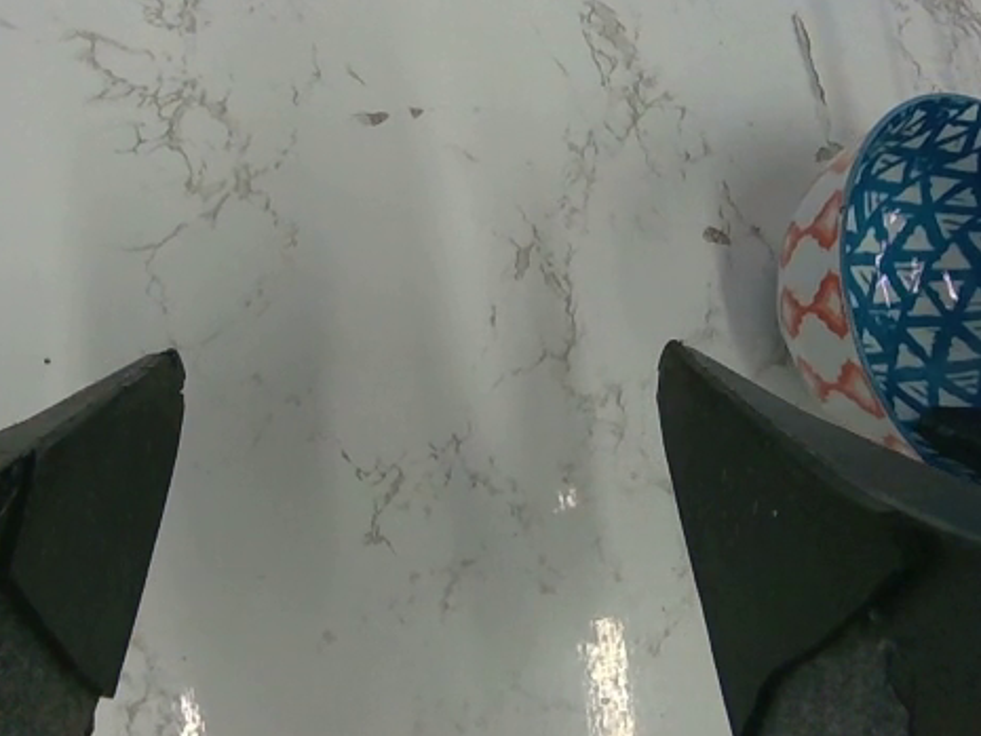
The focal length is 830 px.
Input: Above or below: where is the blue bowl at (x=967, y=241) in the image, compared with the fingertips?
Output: In the image, the blue bowl at (x=967, y=241) is above the fingertips.
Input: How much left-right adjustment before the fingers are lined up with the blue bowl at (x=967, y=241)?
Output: Approximately 18.2 centimeters right.
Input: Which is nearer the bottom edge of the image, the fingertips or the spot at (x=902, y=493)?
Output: The spot at (x=902, y=493) is closer to the bottom edge than the fingertips.
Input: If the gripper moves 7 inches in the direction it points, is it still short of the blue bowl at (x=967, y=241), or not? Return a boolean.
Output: false
